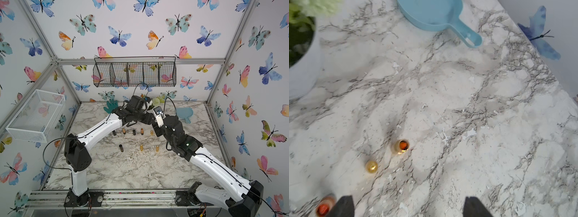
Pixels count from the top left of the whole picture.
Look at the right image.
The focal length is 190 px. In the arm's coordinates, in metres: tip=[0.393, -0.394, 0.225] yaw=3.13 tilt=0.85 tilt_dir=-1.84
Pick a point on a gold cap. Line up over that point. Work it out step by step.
Gold cap: pixel (371, 166)
Going straight down, the gripper lands at: (369, 182)
Gap right in the image ≈ -0.001 m
Gap up in the image ≈ 0.021 m
Image right, in the arm's axes = (cos(yaw), sin(yaw)) = (cos(3.13), sin(3.13)) = (-1.000, 0.012)
Image up, in the arm's axes = (-sin(yaw), cos(yaw)) = (-0.012, -1.000)
Move = gap right × image right + gap up × image up = -0.001 × (-1.000, 0.012) + 0.021 × (-0.012, -1.000) = (0.001, -0.021) m
New position = tip + move = (0.393, -0.394) + (0.001, -0.021) = (0.394, -0.415) m
Length of the move = √(0.001² + (-0.021)²) = 0.021 m
Lined up before moving (within 0.02 m)? 0.021 ≥ 0.02, so no
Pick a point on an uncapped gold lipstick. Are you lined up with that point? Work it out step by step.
Uncapped gold lipstick: pixel (401, 146)
Going straight down, the gripper lands at: (369, 182)
Gap right in the image ≈ 0.040 m
Gap up in the image ≈ 0.047 m
Image right, in the arm's axes = (cos(yaw), sin(yaw)) = (cos(3.13), sin(3.13)) = (-1.000, 0.012)
Image up, in the arm's axes = (-sin(yaw), cos(yaw)) = (-0.012, -1.000)
Move = gap right × image right + gap up × image up = 0.040 × (-1.000, 0.012) + 0.047 × (-0.012, -1.000) = (-0.041, -0.047) m
New position = tip + move = (0.393, -0.394) + (-0.041, -0.047) = (0.352, -0.441) m
Length of the move = √((-0.041)² + (-0.047)²) = 0.062 m
Lined up (within 0.02 m)? 0.062 ≥ 0.02, so no
